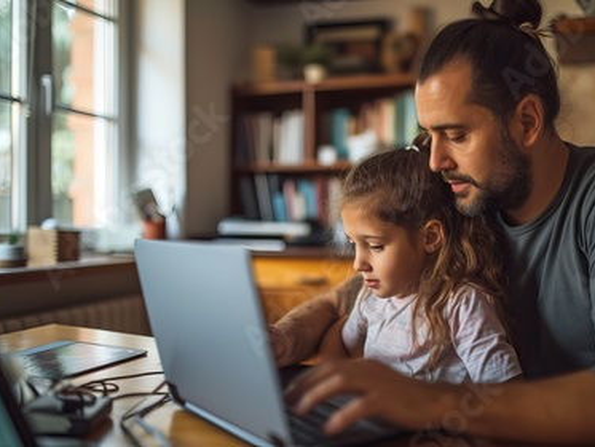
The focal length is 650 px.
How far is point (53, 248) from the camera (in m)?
2.129
